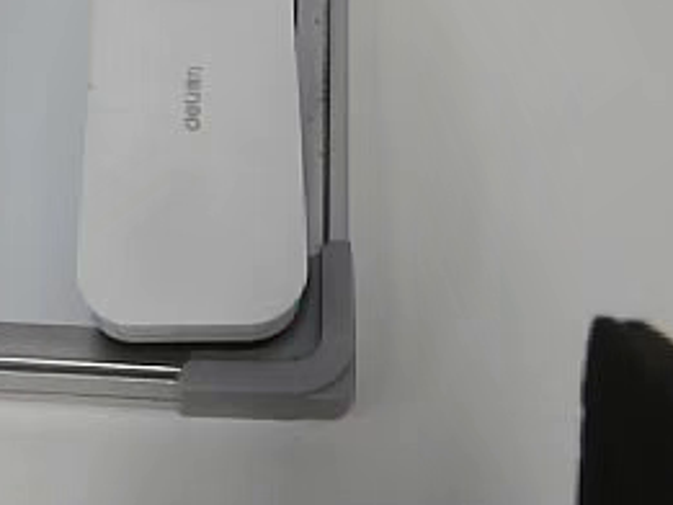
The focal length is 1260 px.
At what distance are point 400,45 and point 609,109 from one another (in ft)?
0.23

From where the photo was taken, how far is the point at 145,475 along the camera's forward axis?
0.33 m

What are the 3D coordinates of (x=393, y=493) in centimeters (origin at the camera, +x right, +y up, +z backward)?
(1.4, -6.2, -33.6)

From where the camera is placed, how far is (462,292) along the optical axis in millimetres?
367

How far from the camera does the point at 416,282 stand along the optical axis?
1.205 ft

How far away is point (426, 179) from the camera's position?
38.5 centimetres

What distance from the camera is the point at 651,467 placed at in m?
0.11

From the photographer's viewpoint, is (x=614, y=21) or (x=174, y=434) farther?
(x=614, y=21)

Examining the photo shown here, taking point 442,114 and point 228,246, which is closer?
point 228,246

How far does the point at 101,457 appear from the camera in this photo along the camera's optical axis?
0.33m

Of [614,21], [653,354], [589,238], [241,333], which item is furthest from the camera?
[614,21]

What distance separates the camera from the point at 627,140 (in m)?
0.40

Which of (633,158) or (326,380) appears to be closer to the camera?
(326,380)

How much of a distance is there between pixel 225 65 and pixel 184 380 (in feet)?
0.34

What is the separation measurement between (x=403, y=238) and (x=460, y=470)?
0.07 m

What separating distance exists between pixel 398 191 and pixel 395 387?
0.06 metres

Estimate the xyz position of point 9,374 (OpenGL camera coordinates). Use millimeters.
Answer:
(-87, -33, -336)

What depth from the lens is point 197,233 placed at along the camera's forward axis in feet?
1.15

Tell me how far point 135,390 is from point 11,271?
51 millimetres

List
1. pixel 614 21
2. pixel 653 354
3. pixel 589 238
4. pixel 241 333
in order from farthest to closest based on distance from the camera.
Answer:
pixel 614 21, pixel 589 238, pixel 241 333, pixel 653 354

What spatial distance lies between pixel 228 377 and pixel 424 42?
0.14m

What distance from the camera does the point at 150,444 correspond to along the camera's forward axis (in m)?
0.34

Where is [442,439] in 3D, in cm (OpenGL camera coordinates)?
(2.8, -4.9, -34.5)
